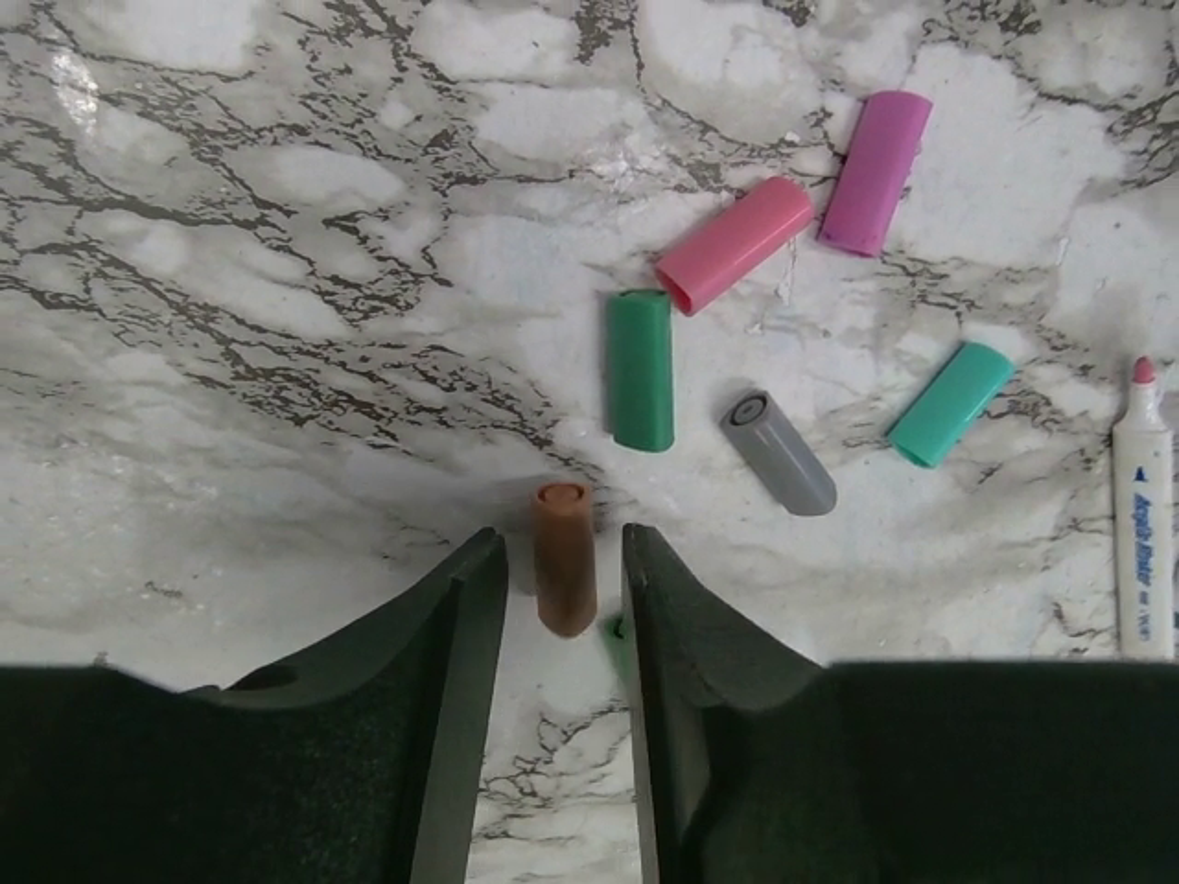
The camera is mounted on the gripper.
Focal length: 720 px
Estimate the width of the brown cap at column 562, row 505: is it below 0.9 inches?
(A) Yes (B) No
A
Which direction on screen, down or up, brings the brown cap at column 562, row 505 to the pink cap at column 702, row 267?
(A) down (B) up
B
